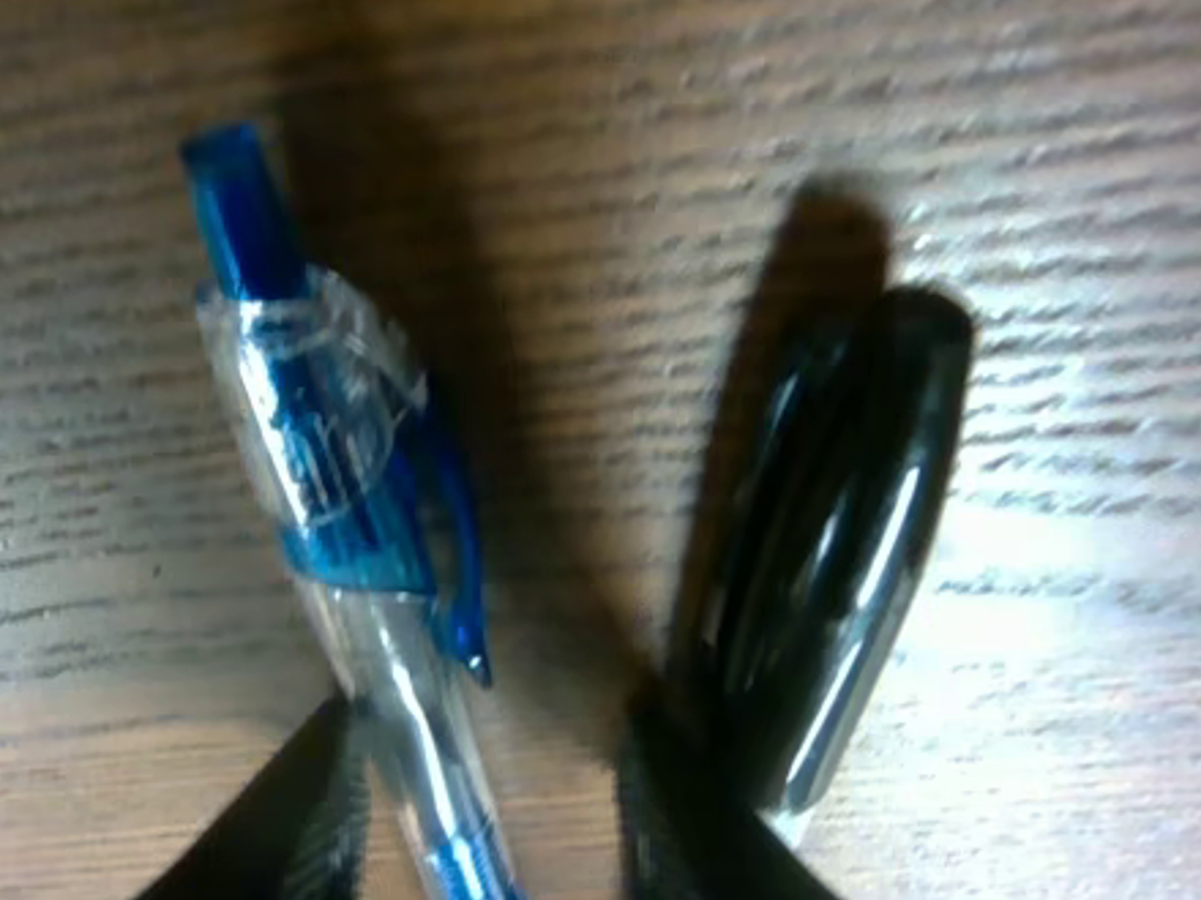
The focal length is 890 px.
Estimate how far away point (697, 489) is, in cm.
7.8
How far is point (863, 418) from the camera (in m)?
0.063
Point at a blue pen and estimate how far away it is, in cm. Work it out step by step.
Location: (342, 435)
Opposite edges: (285, 555), (466, 478)
Size in pixels = sqrt((466 - 285)^2 + (555 - 478)^2) = 197 px
Real size: about 1.6 cm
Depth = focal length * real size / size in pixels = 890 * 1.6 / 197 = 7.2 cm
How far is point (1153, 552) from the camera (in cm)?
8.1
